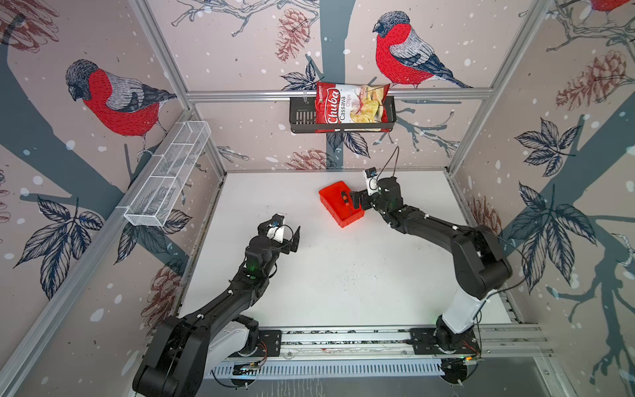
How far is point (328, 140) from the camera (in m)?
1.150
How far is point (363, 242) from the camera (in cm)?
97.4
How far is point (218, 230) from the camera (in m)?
1.038
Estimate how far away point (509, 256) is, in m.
0.896
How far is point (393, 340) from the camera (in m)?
0.760
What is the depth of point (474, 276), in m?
0.481
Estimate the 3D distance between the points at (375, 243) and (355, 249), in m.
0.084
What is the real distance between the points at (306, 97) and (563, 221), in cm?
90.0
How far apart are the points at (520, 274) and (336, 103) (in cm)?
89.4
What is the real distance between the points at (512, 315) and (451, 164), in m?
0.698
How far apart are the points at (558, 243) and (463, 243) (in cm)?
45.3
